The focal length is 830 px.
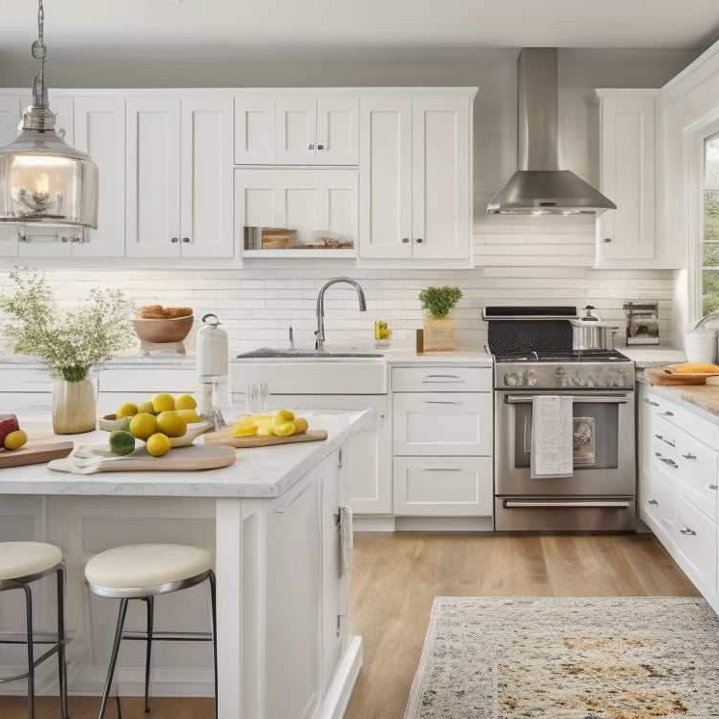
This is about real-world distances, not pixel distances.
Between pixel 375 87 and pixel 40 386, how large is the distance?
9.43 ft

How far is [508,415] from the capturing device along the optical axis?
4.87 m

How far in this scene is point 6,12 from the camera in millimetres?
4845

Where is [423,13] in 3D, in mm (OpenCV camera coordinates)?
(373, -2015, 4835)

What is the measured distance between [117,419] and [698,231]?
395 centimetres

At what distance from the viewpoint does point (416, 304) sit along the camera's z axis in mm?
5704

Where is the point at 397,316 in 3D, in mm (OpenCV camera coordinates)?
(262, -295, 5704)

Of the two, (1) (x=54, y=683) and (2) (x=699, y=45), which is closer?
(1) (x=54, y=683)

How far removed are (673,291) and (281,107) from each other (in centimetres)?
285

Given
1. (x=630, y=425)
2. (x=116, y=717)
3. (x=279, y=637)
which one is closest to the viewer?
(x=279, y=637)

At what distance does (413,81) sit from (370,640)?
3.83 m

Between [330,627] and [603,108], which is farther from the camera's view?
[603,108]

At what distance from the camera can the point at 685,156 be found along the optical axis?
5139mm

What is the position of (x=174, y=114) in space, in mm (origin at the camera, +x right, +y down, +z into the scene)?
(-1186, -1577, 5343)

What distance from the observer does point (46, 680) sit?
265 cm

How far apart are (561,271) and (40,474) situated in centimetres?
431

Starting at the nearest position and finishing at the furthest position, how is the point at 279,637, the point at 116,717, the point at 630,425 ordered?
the point at 279,637 < the point at 116,717 < the point at 630,425

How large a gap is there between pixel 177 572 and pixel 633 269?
4.25 m

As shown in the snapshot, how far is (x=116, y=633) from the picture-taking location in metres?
2.28

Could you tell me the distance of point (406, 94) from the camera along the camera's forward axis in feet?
17.3

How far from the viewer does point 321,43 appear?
210 inches

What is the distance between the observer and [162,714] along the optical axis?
2.60 metres

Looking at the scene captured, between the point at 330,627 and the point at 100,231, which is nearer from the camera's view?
the point at 330,627
